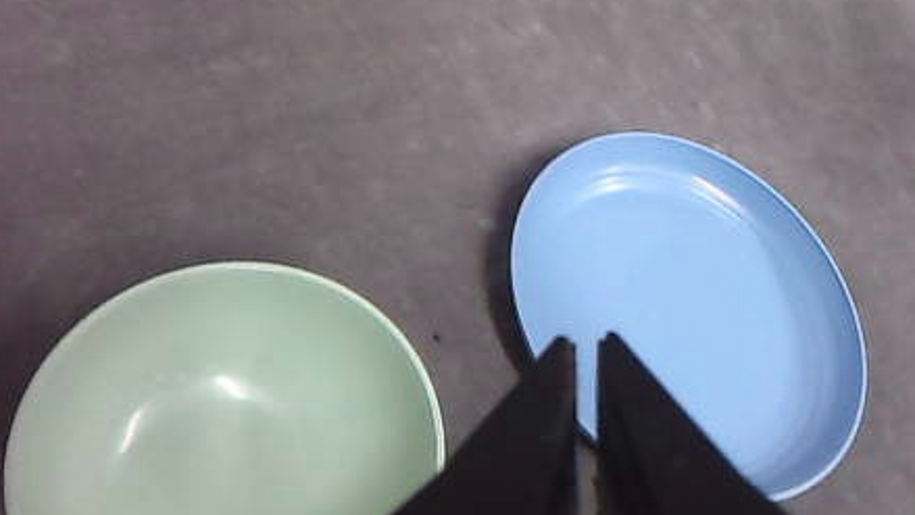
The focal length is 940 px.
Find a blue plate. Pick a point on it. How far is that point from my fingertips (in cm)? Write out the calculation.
Where the fingertips would meet: pixel (596, 364), depth ≈ 12.3 cm
Blue plate: pixel (649, 238), depth ≈ 50.8 cm
Forward = object depth - fingertip depth = 50.8 - 12.3 = 38.5 cm
Right of the fingertips ≈ 3.1 cm
Down from the fingertips ≈ 2.5 cm
Distance = sqrt(forward^2 + right^2 + down^2) = sqrt(38.5^2 + 3.1^2 + 2.5^2) = 38.7 cm
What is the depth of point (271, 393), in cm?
37.6
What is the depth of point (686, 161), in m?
0.54
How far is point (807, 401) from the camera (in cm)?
48.2
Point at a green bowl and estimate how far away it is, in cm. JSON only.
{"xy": [219, 432], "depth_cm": 36.3}
